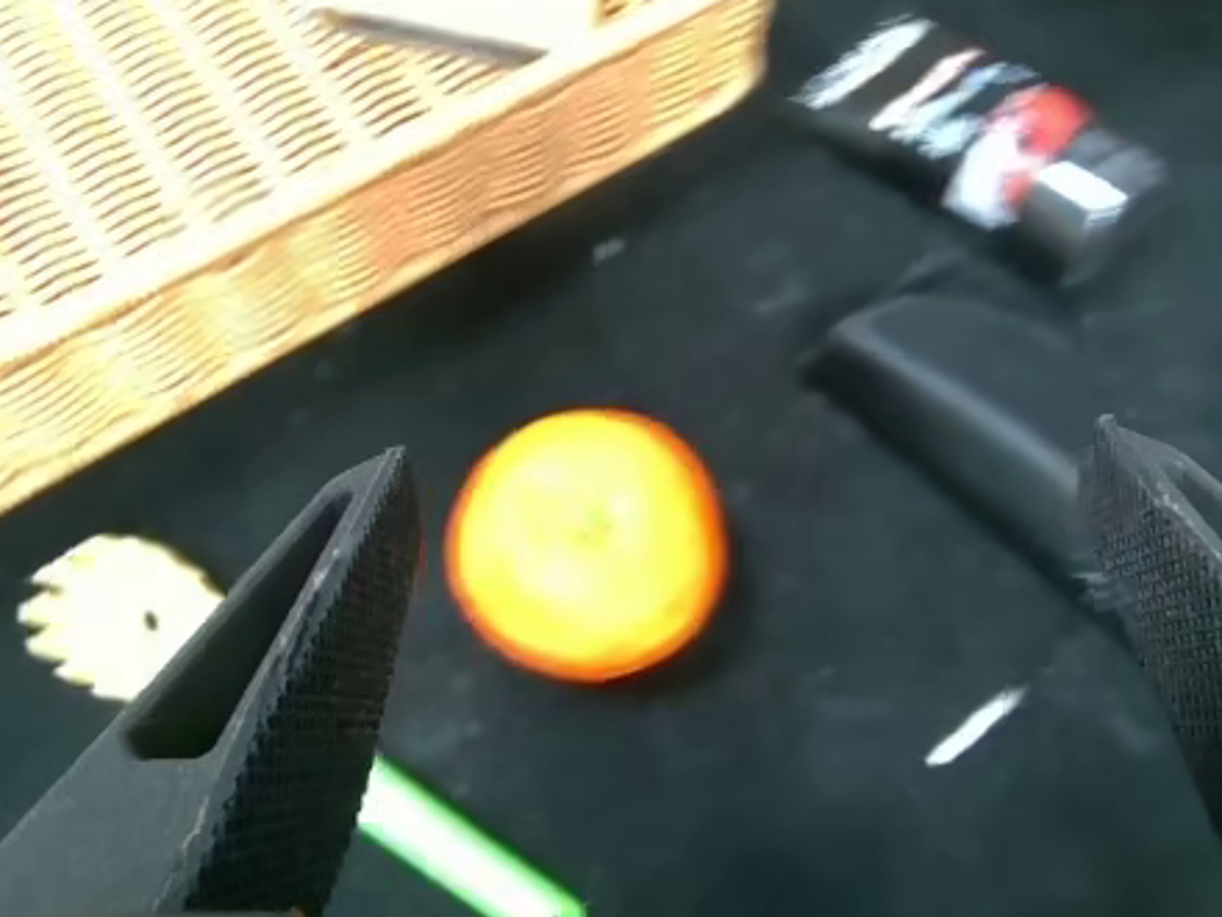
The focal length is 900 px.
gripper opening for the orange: 75 mm
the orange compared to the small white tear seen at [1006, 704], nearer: the orange
